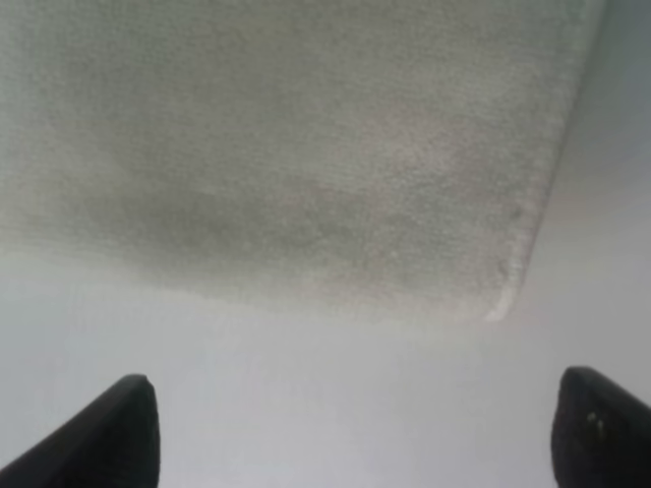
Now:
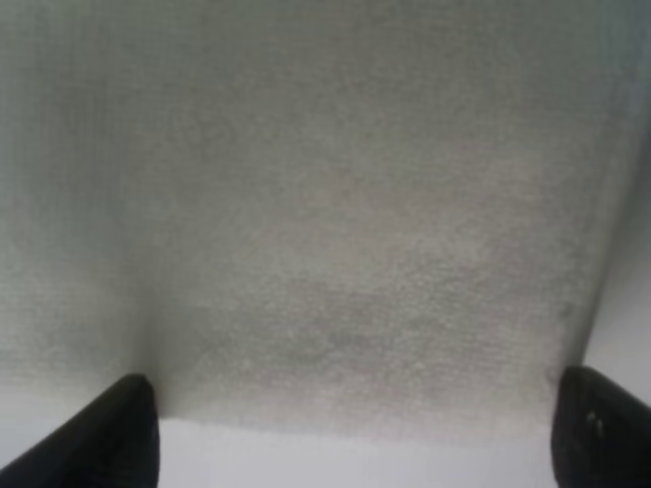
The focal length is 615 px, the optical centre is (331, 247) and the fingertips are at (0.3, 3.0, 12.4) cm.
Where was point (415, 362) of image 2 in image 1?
[390, 252]
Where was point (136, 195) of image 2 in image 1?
[157, 89]
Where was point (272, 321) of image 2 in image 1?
[269, 211]
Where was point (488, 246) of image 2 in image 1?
[455, 157]
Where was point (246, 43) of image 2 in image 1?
out of view
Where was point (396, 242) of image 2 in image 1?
[378, 149]
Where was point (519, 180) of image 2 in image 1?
[482, 102]
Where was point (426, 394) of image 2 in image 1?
[398, 279]
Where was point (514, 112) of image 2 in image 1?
[479, 43]
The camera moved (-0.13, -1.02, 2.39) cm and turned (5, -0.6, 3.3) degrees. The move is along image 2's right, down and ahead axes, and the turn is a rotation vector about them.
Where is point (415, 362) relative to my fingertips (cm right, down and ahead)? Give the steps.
Same point in image 1: (390, 252)
Lens distortion: small
With the camera's turn undone = (390, 252) rotated by (-5, 0.6, -3.3) degrees = (399, 302)
Disparity in y = 302 - 362 = -60 px
Pixels from centre = 302 - 247 = 55 px
Depth = (focal length × move down - pixels from centre × move ahead) / disparity = (615 × (-1.02) - 55 × 2.39) / (-60) = (-627.3 - 131.45) / (-60) = -758.75 / (-60) = 12.6 cm
Right of the camera = (x - centre x) × depth / focal length = (415 - 331) × 12.6 / 615 = 1.7 cm
Down from the camera = (y - centre y) × depth / focal length = (362 - 247) × 12.6 / 615 = 2.4 cm
Offset = (right, down, depth) - fingertips = (1.7, 2.4, 12.6) - (0.3, 3.0, 12.4) = (1.4, -0.6, 0.2) cm
If I closed now, would that point be between the fingertips? yes
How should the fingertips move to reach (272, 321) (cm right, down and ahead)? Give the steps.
Same point in image 1: (269, 211)
Lens distortion: small
With the camera's turn undone = (269, 211) rotated by (-5, 0.6, -3.3) degrees = (275, 268)
Disparity in y = 268 - 321 = -53 px
Pixels from centre = 268 - 247 = 21 px
Depth = (focal length × move down - pixels from centre × move ahead) / disparity = (615 × (-1.02) - 21 × 2.39) / (-53) = (-627.3 - 50.19) / (-53) = -677.49 / (-53) = 12.8 cm
Right of the camera = (x - centre x) × depth / focal length = (272 - 331) × 12.8 / 615 = -1.2 cm
Down from the camera = (y - centre y) × depth / focal length = (321 - 247) × 12.8 / 615 = 1.5 cm
Offset = (right, down, depth) - fingertips = (-1.2, 1.5, 12.8) - (0.3, 3.0, 12.4) = (-1.5, -1.5, 0.4) cm
If I closed now, would that point be between the fingertips? maybe
